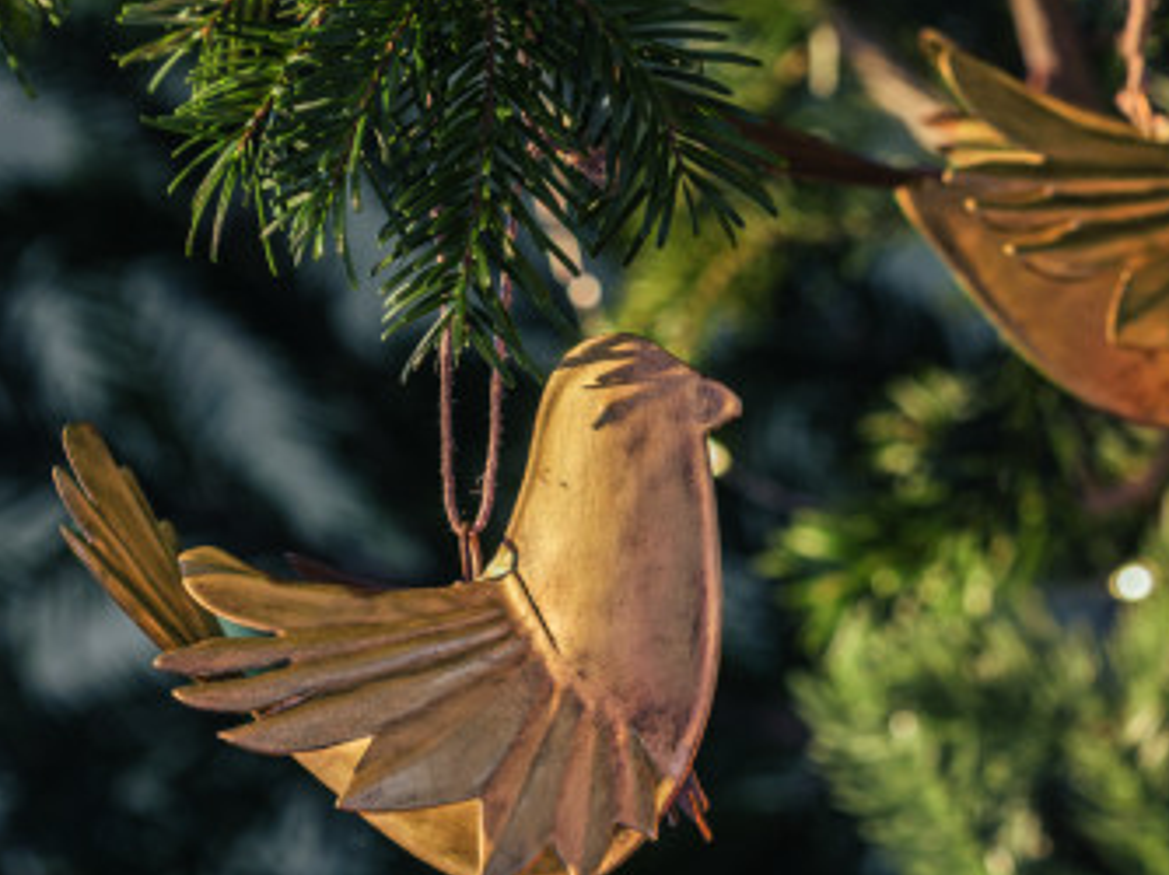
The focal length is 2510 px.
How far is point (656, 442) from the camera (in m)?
0.342
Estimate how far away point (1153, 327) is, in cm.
38.6
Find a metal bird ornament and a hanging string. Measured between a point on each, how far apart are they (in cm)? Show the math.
Metal bird ornament: at (484, 659), depth ≈ 33.3 cm
Hanging string: at (491, 439), depth ≈ 33.9 cm
Gap in the image plane ≈ 2.9 cm
Depth gap = 33.9 - 33.3 = 0.6 cm
Straight-line distance = √(gap in the image plane² + depth gap²) = √(2.9² + 0.6²) = 3.0 cm
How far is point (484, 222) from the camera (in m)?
0.316
